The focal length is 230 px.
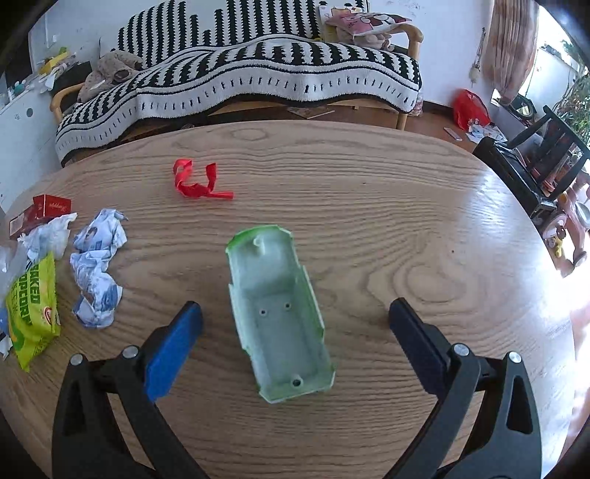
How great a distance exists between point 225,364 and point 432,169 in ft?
0.79

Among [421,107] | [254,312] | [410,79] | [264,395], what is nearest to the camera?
[264,395]

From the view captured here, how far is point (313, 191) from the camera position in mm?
170

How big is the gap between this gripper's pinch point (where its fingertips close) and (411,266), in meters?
0.07

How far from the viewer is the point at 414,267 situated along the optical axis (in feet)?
0.43

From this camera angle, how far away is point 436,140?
0.23 metres

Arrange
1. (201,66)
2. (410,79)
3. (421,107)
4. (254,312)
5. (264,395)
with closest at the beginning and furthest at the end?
(264,395) < (254,312) < (201,66) < (410,79) < (421,107)

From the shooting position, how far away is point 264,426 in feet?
0.27

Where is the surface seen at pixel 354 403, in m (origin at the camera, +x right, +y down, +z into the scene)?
(0.028, 0.079, 0.087)

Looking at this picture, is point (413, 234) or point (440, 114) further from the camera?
point (440, 114)

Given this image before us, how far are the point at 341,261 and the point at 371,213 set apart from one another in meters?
0.05

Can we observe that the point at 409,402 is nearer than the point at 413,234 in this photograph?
Yes

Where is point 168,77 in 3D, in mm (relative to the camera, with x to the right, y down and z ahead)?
(-447, -573, 536)

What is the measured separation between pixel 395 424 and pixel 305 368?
2.39 inches

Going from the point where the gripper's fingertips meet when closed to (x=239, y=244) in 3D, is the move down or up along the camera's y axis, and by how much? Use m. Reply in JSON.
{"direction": "up", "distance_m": 0.035}

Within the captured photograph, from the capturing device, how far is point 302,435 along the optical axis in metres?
0.08

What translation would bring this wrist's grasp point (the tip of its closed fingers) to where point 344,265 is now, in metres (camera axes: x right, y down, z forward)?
(0.027, -0.022, 0.004)

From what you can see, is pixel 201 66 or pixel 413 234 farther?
pixel 201 66

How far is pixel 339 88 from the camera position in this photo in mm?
646

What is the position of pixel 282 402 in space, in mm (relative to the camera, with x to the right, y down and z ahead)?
(-7, 78, 89)

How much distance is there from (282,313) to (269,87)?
75.7cm

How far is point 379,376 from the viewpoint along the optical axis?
0.312ft

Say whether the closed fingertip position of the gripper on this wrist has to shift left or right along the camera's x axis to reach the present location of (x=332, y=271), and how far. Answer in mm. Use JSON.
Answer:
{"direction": "right", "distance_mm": 20}

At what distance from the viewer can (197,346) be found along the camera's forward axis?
0.341 ft

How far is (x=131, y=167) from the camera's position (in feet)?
0.67

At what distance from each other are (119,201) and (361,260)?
8.88 inches

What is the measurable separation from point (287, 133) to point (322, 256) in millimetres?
156
